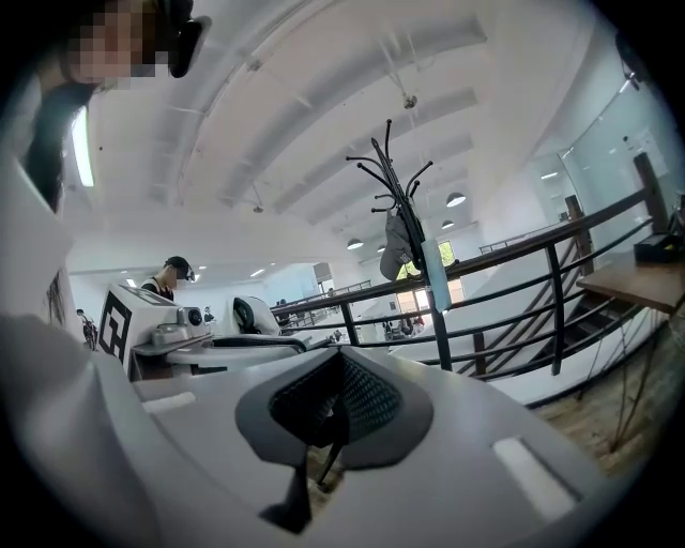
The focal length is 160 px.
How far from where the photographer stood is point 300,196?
149.49 inches

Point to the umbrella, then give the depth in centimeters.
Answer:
[436, 276], 54.8 centimeters

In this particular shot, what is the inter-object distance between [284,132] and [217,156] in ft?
3.725

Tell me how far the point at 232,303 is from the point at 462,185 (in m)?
6.353

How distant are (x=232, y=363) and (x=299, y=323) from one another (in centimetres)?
515.3

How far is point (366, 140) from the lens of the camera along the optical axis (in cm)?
271.6

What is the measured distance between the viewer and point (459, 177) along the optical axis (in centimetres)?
384.0

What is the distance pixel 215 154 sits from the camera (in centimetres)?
181.9

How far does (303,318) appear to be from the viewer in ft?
15.898

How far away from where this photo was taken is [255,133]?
1.824 meters

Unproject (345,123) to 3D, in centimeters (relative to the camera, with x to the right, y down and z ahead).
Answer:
(6.1, -250.1, 220.2)

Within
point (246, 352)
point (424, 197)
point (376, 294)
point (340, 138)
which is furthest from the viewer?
point (424, 197)

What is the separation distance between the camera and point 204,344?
0.402 feet

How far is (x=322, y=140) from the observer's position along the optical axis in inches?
97.60

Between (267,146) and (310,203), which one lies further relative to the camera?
(310,203)

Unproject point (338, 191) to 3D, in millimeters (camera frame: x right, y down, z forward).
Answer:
(-77, -2128, 4093)

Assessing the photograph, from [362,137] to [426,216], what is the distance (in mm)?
4344

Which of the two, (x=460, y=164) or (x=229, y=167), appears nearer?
(x=229, y=167)
